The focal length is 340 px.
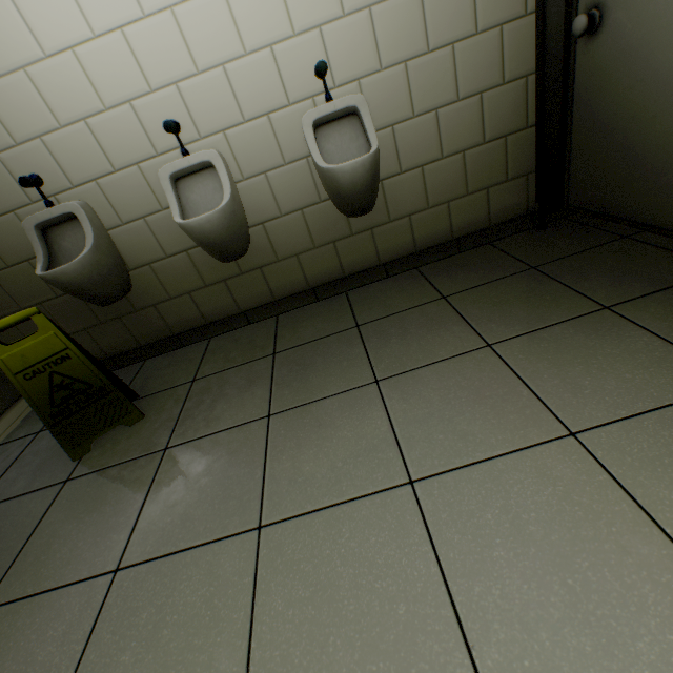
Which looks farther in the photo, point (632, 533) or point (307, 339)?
point (307, 339)

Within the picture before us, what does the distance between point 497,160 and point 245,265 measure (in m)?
1.66

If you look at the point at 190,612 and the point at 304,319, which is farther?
the point at 304,319

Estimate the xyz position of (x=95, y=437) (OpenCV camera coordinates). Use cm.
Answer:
(-121, 51, 169)

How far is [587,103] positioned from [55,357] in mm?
2715

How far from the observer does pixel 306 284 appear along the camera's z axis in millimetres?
2264

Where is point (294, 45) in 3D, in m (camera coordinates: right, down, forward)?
(-0.20, -1.41, 1.63)

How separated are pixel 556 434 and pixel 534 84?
189 cm

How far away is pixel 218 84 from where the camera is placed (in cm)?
168

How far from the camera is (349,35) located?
5.37ft

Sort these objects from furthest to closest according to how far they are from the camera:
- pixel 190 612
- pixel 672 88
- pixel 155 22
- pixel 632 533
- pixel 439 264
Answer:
pixel 439 264 → pixel 155 22 → pixel 672 88 → pixel 190 612 → pixel 632 533

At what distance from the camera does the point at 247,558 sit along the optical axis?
998 millimetres

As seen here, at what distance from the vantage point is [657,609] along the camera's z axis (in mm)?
664

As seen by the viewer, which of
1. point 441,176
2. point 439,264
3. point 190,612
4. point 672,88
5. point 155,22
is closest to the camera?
point 190,612

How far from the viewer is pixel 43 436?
1954 mm

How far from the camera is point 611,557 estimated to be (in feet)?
2.46

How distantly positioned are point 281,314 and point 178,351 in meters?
0.77

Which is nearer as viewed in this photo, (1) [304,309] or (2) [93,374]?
(2) [93,374]

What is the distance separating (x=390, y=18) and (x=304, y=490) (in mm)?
2141

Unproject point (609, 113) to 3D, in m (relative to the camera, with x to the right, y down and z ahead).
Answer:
(1.17, -0.96, 1.45)

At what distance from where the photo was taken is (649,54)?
122 centimetres

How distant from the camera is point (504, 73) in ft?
5.86

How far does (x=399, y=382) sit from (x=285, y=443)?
526 millimetres
